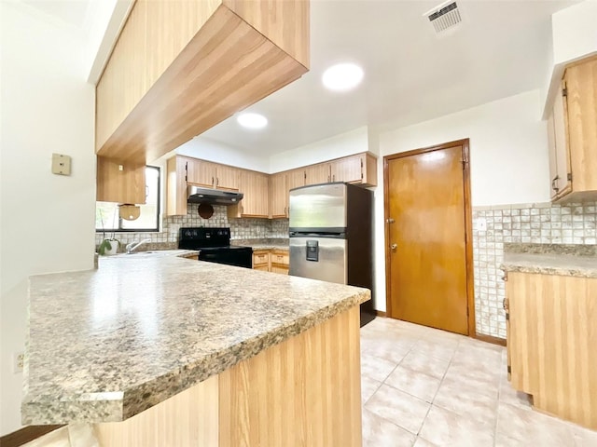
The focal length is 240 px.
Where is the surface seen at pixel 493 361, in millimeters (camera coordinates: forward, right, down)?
(2020, 1622, 1150)

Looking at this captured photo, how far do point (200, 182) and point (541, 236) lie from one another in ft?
12.1

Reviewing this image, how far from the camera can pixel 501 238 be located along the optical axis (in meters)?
2.33

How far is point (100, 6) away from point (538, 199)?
10.9 ft

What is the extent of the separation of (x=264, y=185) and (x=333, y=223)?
1.78 metres

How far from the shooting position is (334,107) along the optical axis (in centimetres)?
249

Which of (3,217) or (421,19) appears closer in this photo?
(3,217)

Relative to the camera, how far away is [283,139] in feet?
11.1

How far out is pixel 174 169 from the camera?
9.89 ft

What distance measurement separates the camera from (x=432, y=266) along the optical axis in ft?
9.01

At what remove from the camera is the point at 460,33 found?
5.06 feet

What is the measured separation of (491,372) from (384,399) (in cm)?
96

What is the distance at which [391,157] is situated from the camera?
3.10 meters

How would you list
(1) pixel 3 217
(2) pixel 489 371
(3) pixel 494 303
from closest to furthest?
1. (1) pixel 3 217
2. (2) pixel 489 371
3. (3) pixel 494 303

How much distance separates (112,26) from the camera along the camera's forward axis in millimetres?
1024

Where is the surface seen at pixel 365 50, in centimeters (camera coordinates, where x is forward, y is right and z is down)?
(169, 46, -120)

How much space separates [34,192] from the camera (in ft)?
3.98

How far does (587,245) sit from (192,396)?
2.89 metres

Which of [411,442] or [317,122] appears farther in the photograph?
[317,122]

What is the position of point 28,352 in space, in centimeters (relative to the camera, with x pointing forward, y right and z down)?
(41, -45, 22)

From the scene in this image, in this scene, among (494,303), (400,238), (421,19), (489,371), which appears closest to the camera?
(421,19)

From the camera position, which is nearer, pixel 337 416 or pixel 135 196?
pixel 337 416

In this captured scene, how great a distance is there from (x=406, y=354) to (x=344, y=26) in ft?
8.41
